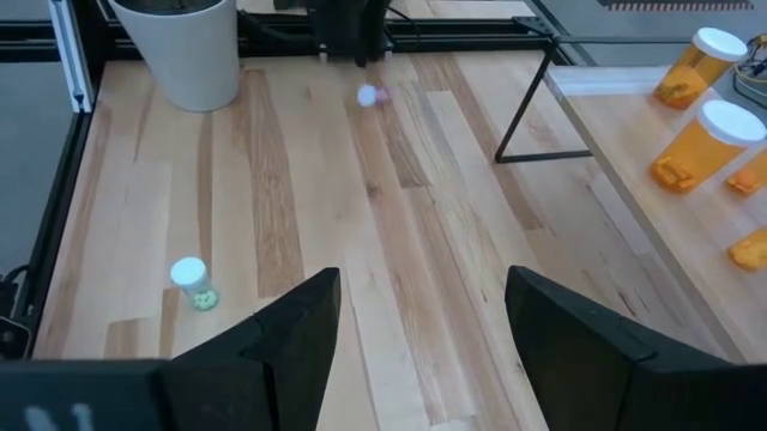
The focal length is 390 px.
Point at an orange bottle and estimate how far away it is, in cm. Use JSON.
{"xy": [714, 49], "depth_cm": 35.4}
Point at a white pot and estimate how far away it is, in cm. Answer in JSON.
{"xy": [185, 42], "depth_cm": 42.2}
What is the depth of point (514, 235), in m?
0.465
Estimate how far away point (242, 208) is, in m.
0.435
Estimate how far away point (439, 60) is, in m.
0.658
